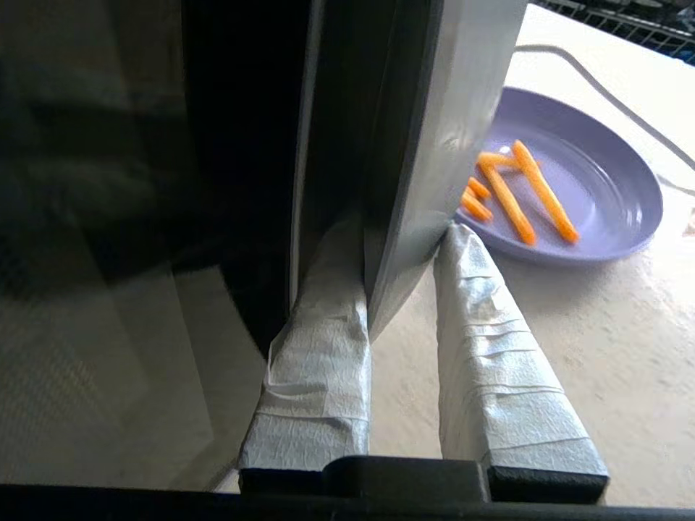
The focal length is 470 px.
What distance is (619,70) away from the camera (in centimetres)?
49.6

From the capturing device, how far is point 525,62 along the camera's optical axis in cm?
47.0

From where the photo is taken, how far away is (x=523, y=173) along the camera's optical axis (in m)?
0.35

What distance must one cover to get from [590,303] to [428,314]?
11.5cm

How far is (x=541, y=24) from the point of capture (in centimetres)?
53.3

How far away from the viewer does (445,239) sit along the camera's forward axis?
0.12 metres

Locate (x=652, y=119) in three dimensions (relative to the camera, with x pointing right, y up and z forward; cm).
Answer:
(29.7, 13.7, 44.7)

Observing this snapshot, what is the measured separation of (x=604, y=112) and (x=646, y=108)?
0.194 ft

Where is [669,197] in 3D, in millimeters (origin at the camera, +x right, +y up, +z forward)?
(267, 53, 380)

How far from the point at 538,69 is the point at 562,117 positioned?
0.11m

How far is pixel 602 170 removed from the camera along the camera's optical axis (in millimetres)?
373

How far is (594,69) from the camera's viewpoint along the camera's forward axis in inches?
19.18

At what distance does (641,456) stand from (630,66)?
449 mm

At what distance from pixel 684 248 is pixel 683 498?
19.5 cm

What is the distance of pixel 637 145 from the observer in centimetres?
41.5

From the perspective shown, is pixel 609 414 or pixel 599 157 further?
pixel 599 157

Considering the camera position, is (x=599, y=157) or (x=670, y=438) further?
(x=599, y=157)

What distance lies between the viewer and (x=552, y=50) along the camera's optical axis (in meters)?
0.49

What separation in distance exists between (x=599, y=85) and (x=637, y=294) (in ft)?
0.87

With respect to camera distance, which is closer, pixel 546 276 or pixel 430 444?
pixel 430 444

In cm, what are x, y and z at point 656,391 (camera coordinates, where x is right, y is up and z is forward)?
(17.8, -7.5, 26.3)
